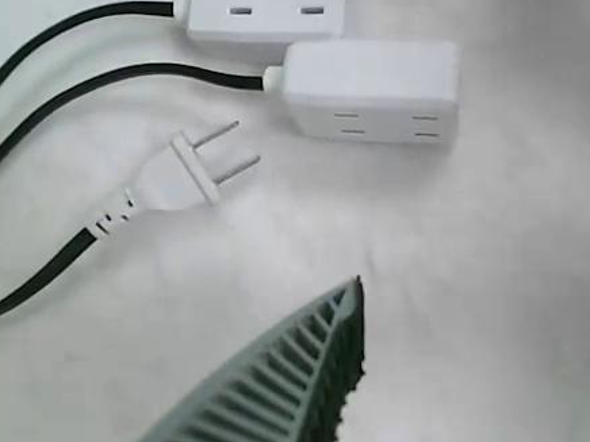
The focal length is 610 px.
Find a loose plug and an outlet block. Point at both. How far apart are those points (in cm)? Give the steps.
Loose plug: at (184, 172), depth ≈ 17.1 cm
Outlet block: at (368, 88), depth ≈ 15.4 cm
Gap in the image plane ≈ 5.6 cm
Depth gap = 17.1 - 15.4 = 1.7 cm
Straight-line distance = √(gap in the image plane² + depth gap²) = √(5.6² + 1.7²) = 5.9 cm
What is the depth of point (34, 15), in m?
0.194
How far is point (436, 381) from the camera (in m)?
0.171
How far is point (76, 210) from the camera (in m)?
0.186
